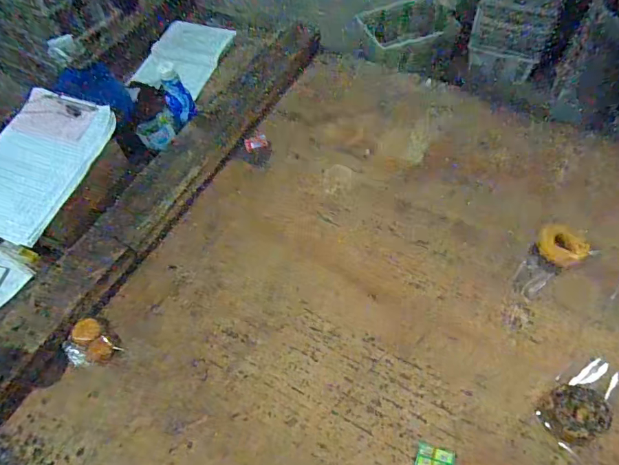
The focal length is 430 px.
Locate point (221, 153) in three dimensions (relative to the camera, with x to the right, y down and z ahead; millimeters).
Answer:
(-209, -187, 1033)

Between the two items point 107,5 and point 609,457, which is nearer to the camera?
point 609,457

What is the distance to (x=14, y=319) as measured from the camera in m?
0.734

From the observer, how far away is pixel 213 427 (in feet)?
2.323

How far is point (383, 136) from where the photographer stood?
1.049 meters

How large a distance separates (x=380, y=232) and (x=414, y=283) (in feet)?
0.440

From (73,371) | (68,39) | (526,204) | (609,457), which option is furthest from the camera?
(68,39)

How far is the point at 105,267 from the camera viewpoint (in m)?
0.829

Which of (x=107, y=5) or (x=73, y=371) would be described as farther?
(x=107, y=5)

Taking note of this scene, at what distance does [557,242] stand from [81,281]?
0.898 meters

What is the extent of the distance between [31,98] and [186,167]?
0.335 meters

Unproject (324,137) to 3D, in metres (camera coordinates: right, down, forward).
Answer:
(0.036, -0.232, 1.066)

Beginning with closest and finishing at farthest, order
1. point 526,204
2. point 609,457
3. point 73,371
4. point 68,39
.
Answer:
point 609,457 < point 73,371 < point 526,204 < point 68,39

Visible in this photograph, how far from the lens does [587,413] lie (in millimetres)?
683

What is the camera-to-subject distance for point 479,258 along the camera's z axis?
0.840 metres

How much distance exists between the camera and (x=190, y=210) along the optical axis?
940 mm

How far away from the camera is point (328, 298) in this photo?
823 millimetres

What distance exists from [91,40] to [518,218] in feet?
3.451

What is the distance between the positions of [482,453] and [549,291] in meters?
0.311

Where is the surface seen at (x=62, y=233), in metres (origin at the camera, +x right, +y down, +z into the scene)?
(-0.445, 0.002, 0.783)

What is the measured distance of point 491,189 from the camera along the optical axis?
919 millimetres

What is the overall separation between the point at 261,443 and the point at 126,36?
1.014m
